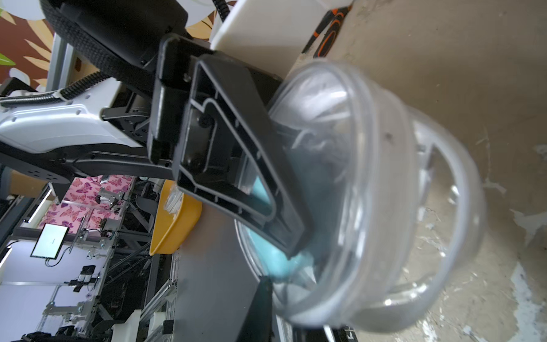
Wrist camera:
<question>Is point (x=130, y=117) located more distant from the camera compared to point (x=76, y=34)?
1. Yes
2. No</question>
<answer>1. Yes</answer>
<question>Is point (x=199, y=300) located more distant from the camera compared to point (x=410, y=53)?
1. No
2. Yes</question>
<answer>2. Yes</answer>
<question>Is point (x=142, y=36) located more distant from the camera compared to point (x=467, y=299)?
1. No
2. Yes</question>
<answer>1. No</answer>
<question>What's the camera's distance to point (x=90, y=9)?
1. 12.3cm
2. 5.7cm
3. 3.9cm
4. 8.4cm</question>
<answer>1. 12.3cm</answer>
